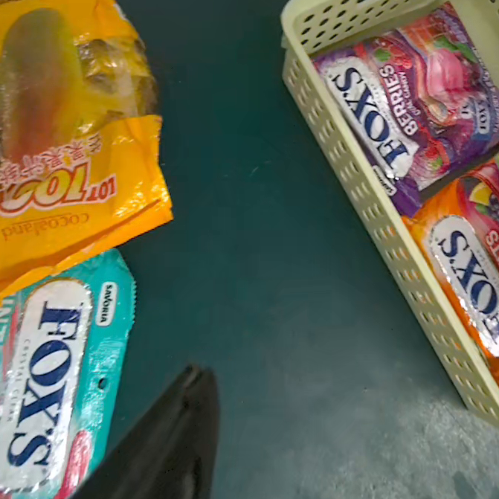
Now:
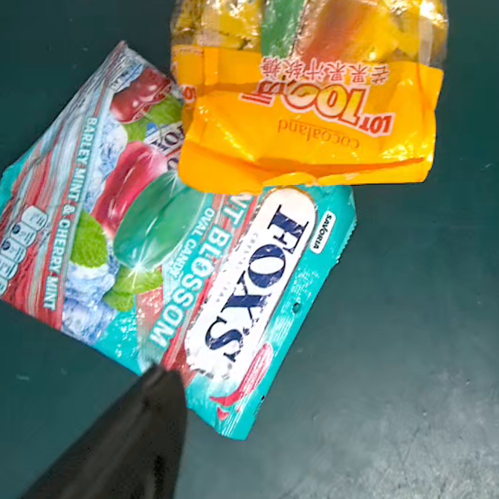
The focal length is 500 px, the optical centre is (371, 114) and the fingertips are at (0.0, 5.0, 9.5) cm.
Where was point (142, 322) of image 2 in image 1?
out of view
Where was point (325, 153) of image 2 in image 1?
[60, 238]
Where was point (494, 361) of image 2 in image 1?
[315, 334]
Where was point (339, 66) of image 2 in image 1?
[54, 152]
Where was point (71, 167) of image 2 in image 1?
out of view
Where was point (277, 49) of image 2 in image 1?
out of view
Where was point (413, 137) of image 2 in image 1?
[141, 186]
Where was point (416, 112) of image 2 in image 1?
[137, 163]
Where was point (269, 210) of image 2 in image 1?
[35, 311]
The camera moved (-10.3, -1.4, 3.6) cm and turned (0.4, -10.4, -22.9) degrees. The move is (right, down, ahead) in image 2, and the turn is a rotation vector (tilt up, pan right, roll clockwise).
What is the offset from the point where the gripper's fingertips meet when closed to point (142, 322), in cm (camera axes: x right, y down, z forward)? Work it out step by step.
Match in image 1: out of view, so can't triangulate
Estimated depth ≈ 24.8 cm
Right of the camera ≈ -11.3 cm
Down from the camera ≈ 9.7 cm
From the fingertips = (right, down, depth) - fingertips = (-11.3, 9.7, 24.8) - (0.0, 5.0, 9.5) = (-11.3, 4.7, 15.3) cm
Would the fingertips close on that exact spot? no
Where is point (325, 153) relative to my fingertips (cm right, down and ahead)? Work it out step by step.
Match in image 1: (60, 238)
Lens distortion: small
With the camera's turn undone = (60, 238) rotated by (-0.4, 10.4, 22.9) degrees = (151, 128)
Disparity in x = 151 - 325 = -174 px
Pixels from centre = 151 - 371 = -220 px
Depth = (focal length * move right - pixels from centre * move ahead) / disparity = (500 * (-10.3) - (-220) * 3.6) / (-174) = (-5150 - (-792)) / (-174) = -4358 / (-174) = 25.0 cm
Right of the camera ≈ -2.3 cm
Down from the camera ≈ 1.8 cm
From the fingertips = (right, down, depth) - fingertips = (-2.3, 1.8, 25.0) - (0.0, 5.0, 9.5) = (-2.3, -3.2, 15.5) cm
Would the fingertips close on that exact spot? no
